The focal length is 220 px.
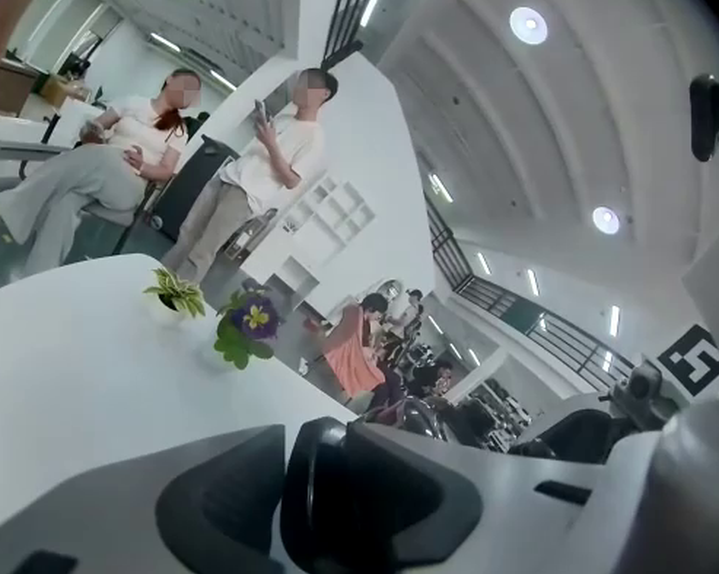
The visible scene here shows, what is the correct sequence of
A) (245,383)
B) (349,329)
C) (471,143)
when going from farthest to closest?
(471,143), (349,329), (245,383)

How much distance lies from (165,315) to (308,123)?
4.121ft

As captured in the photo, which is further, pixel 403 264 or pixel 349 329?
pixel 403 264

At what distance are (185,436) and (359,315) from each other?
1775 mm

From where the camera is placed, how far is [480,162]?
19.045 ft

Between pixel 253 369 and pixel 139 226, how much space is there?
226.6 cm

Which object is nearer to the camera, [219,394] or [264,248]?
[219,394]

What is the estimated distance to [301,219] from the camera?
3.214 m

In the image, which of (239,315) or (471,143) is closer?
(239,315)

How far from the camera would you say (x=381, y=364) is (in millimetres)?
2181

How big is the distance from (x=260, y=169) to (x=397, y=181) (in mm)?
3072

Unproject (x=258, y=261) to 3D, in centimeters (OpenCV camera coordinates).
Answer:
(-134.8, -37.4, 279.8)

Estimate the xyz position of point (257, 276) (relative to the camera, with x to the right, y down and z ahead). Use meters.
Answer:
(-1.403, -0.177, 2.856)

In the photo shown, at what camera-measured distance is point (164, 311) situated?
0.770 feet

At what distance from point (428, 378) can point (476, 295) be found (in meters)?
3.720

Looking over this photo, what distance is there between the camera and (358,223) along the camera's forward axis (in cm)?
357.6

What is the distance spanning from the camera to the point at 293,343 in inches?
95.95

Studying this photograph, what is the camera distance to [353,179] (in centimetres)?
337.8

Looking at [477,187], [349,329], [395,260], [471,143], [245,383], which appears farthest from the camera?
[477,187]

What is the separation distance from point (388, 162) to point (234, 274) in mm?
2948

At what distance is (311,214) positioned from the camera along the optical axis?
323.7cm

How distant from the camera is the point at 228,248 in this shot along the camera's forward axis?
103.11 inches

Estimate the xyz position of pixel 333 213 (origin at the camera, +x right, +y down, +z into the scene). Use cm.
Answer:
(-38.2, -114.9, 337.9)
